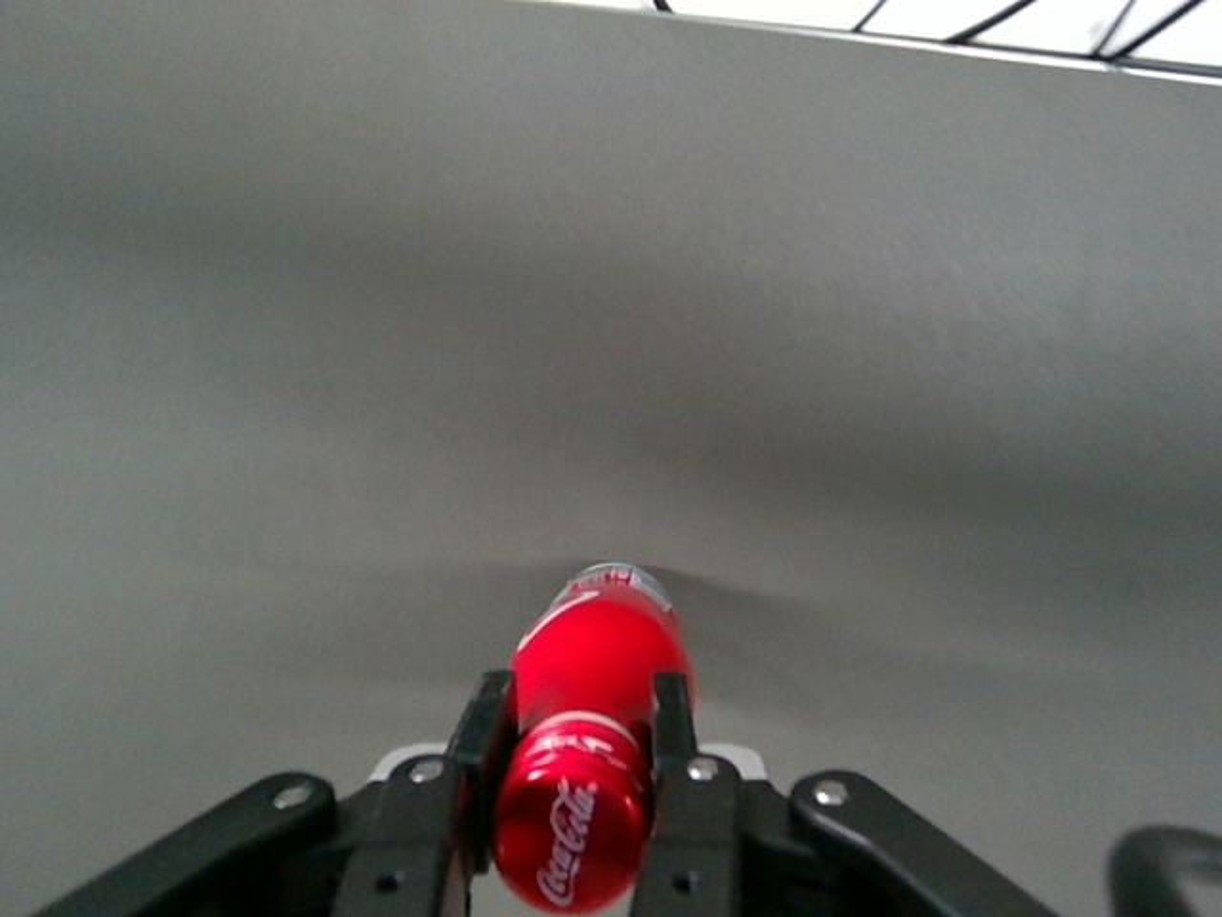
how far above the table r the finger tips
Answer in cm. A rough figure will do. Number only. 17
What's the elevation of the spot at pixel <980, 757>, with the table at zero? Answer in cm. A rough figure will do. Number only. 0
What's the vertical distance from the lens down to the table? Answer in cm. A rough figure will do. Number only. 32
